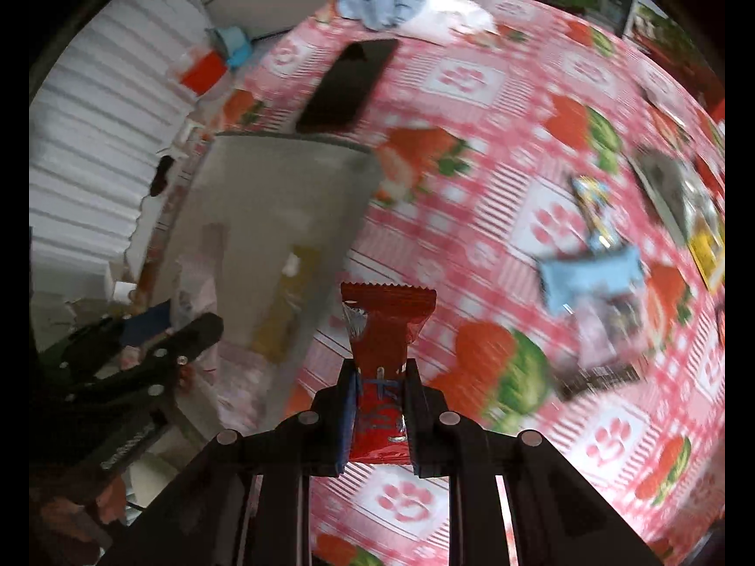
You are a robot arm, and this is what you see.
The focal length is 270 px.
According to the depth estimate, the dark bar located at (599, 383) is 0.16 meters from the camera.
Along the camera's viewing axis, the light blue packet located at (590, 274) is 0.16 meters out.
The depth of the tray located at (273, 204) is 0.23 meters.
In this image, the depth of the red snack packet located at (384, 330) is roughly 0.12 meters.
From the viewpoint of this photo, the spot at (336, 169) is 0.21 meters away.
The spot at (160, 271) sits 0.23 meters from the camera.
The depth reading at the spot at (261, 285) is 0.22 meters.
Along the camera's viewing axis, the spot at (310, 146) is 0.20 meters out.
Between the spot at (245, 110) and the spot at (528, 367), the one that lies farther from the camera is the spot at (245, 110).
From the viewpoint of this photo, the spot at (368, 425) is 0.11 meters away.
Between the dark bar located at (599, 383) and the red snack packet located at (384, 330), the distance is 0.19 meters.
